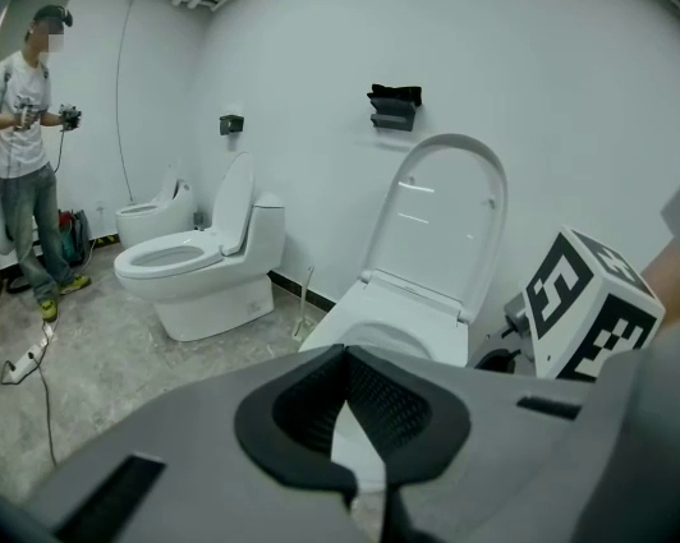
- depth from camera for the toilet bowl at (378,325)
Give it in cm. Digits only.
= 51.9
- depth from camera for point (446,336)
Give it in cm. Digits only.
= 47.6
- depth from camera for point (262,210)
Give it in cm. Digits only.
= 73.9
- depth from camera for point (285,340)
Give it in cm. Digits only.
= 92.2
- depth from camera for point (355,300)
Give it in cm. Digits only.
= 55.1
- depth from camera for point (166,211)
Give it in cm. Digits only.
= 109.4
